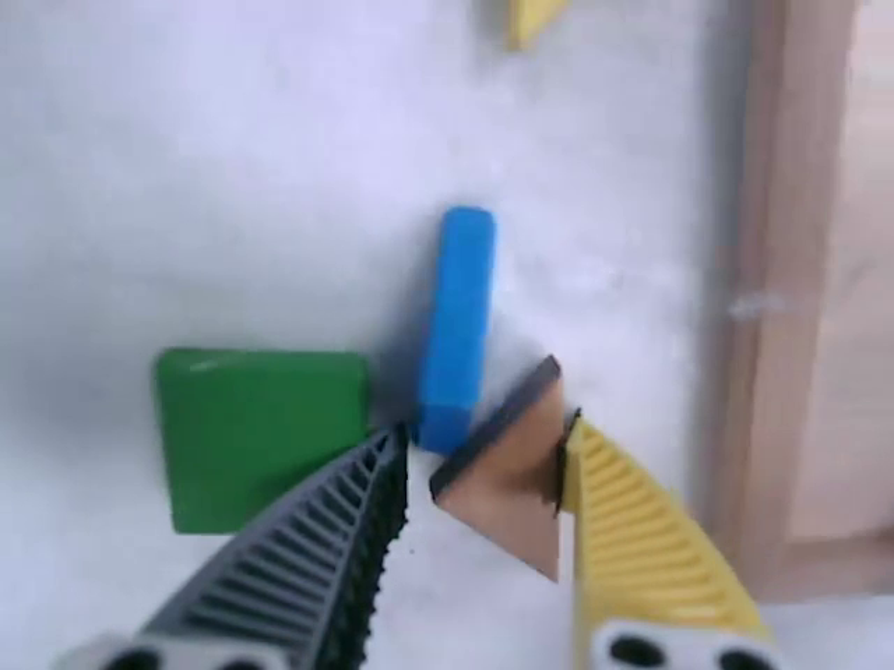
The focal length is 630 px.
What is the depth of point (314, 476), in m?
0.10
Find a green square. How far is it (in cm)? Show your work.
Position in the image: (253, 419)
Edge pixels: (164, 441), (358, 441)
Size in the image = 358 - 164 = 194 px
True size: about 3.4 cm
Distance from the camera = focal length * true size / size in the image = 630 * 3.4 / 194 = 11.0 cm
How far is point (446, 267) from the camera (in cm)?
10.3
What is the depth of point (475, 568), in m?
0.13
